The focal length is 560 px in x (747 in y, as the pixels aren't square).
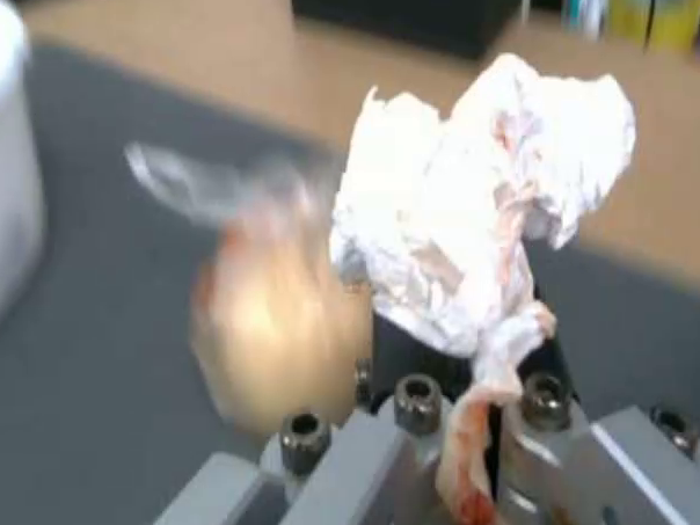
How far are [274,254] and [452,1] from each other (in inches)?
11.82

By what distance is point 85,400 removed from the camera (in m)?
0.30

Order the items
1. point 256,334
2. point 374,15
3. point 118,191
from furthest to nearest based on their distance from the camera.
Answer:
point 374,15 → point 118,191 → point 256,334

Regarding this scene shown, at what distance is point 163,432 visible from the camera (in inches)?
11.31

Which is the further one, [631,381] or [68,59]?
[68,59]

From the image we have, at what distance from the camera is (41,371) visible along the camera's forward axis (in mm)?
319

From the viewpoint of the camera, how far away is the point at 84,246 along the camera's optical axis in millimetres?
379

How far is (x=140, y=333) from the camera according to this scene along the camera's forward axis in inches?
12.97

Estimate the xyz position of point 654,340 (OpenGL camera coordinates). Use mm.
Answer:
(165, -32, -294)

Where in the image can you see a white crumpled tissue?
(476, 198)

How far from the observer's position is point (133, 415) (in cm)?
29.6

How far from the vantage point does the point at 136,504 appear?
265mm

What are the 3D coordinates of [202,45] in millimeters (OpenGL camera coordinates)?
(-142, 158, -556)

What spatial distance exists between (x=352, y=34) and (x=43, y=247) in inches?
12.15

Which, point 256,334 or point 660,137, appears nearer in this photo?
point 256,334

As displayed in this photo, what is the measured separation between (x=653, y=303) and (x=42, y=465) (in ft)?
1.07

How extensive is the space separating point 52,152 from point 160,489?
0.881ft

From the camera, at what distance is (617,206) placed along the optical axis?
0.36m
